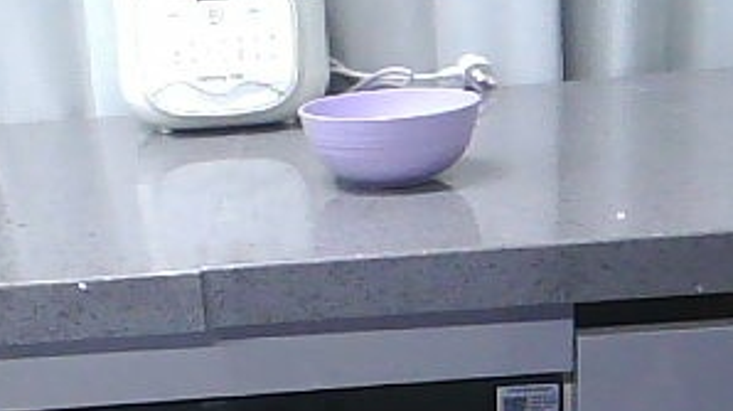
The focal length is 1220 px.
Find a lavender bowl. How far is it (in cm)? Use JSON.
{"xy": [380, 136], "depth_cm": 85.5}
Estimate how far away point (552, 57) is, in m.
1.321
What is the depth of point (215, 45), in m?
1.134
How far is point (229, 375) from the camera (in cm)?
77.4
